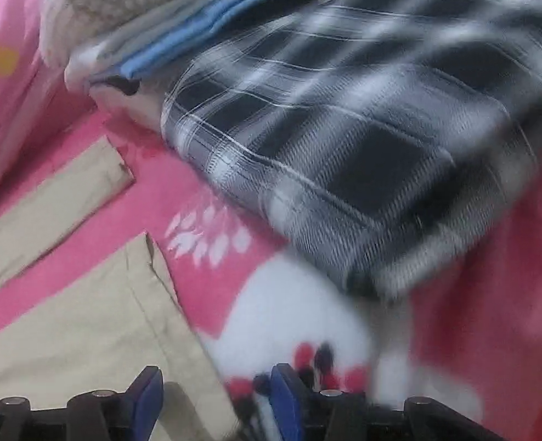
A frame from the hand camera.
The point at (453, 245) has a depth from the camera of 13 centimeters.
The depth gap between the point at (36, 332) and the farther point at (10, 74) is 30 centimeters.
The camera's distance to the point at (415, 362) is greater than its distance to the point at (3, 429) by 7 centimeters.
Measured from the camera, the point at (187, 119) is 25 centimeters away.
